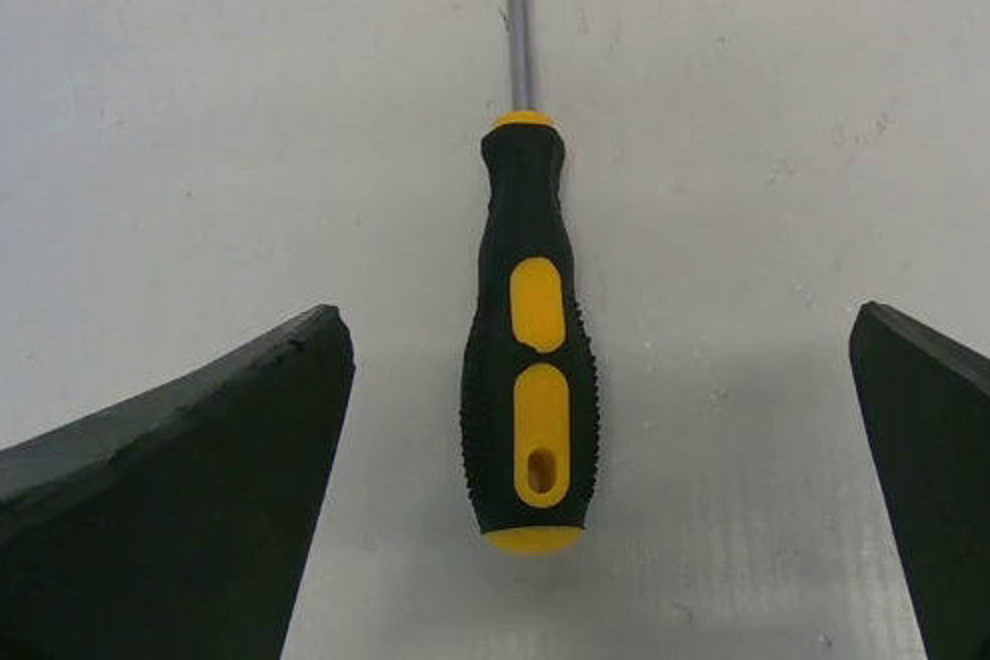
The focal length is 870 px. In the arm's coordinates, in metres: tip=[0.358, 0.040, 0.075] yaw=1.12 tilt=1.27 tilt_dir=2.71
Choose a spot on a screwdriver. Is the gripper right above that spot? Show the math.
Screwdriver: pixel (531, 377)
Going straight down, the gripper lands at: (621, 391)
Gap right in the image ≈ -0.018 m
Gap up in the image ≈ -0.002 m
Image right, in the arm's axes = (cos(yaw), sin(yaw)) = (cos(1.12), sin(1.12)) = (0.436, 0.900)
Image up, in the arm's axes = (-sin(yaw), cos(yaw)) = (-0.900, 0.436)
Move = gap right · image right + gap up · image up = -0.018 · (0.436, 0.900) + (-0.002) · (-0.900, 0.436) = (-0.006, -0.017) m
New position = tip + move = (0.358, 0.040) + (-0.006, -0.017) = (0.352, 0.023) m
Length of the move = √((-0.006)² + (-0.017)²) = 0.018 m
Lined up (within 0.02 m)? 0.018 < 0.02, so yes
